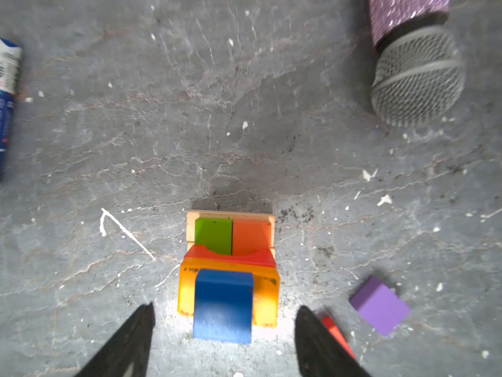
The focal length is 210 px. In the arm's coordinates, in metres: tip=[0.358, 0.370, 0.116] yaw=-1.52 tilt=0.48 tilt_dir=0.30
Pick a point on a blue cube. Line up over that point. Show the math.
Blue cube: pixel (223, 288)
Spot straight below the gripper: (225, 299)
Offset right in the image ≈ -0.001 m
Offset up in the image ≈ 0.005 m
Image right, in the arm's axes = (cos(yaw), sin(yaw)) = (cos(-1.52), sin(-1.52)) = (0.051, -0.999)
Image up, in the arm's axes = (-sin(yaw), cos(yaw)) = (0.999, 0.051)
Move = offset right * image right + offset up * image up = -0.001 * (0.051, -0.999) + 0.005 * (0.999, 0.051) = (0.005, 0.001) m
Goal = tip + move = (0.358, 0.370) + (0.005, 0.001) = (0.363, 0.371) m
Distance to move = sqrt(0.005^2 + 0.001^2) = 0.005 m
Already lined up (within 0.02 m)? 0.005 < 0.02, so yes
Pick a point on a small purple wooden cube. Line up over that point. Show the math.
Small purple wooden cube: pixel (383, 309)
Spot straight below the gripper: (225, 299)
Offset right in the image ≈ 0.117 m
Offset up in the image ≈ -0.037 m
Image right, in the arm's axes = (cos(yaw), sin(yaw)) = (cos(-1.52), sin(-1.52)) = (0.051, -0.999)
Image up, in the arm's axes = (-sin(yaw), cos(yaw)) = (0.999, 0.051)
Move = offset right * image right + offset up * image up = 0.117 * (0.051, -0.999) + (-0.037) * (0.999, 0.051) = (-0.031, -0.119) m
Goal = tip + move = (0.358, 0.370) + (-0.031, -0.119) = (0.327, 0.251) m
Distance to move = sqrt((-0.031)^2 + (-0.119)^2) = 0.123 m
Already lined up (within 0.02 m)? 0.123 >= 0.02, so no
